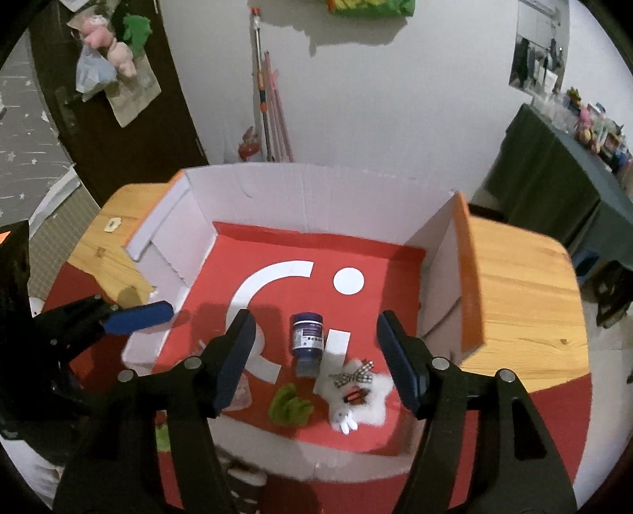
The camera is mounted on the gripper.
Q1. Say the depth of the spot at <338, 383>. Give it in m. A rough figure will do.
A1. 0.17 meters

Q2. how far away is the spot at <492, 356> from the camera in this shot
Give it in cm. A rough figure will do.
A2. 18 centimeters

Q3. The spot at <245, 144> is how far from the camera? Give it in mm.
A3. 1172 millimeters

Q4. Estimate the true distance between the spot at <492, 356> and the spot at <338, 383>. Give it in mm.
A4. 157 millimeters

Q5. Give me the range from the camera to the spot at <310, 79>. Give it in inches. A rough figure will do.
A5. 34 inches

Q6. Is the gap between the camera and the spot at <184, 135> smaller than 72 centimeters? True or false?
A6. False

